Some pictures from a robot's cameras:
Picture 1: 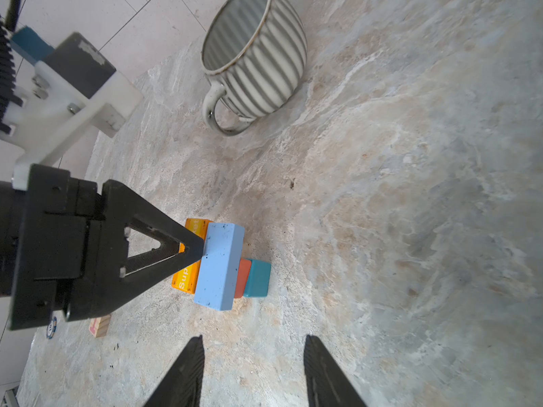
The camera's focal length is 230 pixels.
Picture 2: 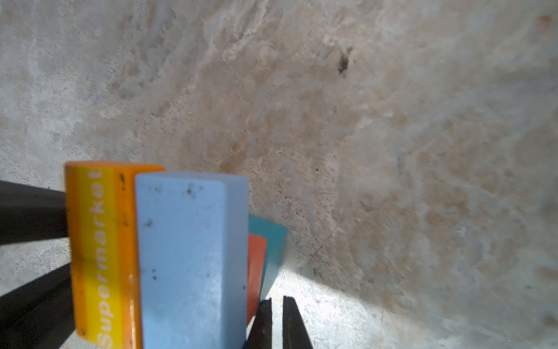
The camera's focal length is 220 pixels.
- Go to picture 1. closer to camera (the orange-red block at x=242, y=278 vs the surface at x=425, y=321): surface at x=425, y=321
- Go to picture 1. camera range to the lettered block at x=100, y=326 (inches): 12.2
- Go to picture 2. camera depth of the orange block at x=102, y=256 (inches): 2.7
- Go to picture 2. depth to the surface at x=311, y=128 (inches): 4.2
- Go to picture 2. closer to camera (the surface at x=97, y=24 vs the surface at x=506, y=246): surface at x=506, y=246
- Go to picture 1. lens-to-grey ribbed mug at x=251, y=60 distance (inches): 7.9
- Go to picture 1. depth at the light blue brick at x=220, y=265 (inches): 6.5
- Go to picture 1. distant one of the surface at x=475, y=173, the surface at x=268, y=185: surface at x=268, y=185
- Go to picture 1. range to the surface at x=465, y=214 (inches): 6.1
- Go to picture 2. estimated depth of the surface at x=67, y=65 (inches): 5.9
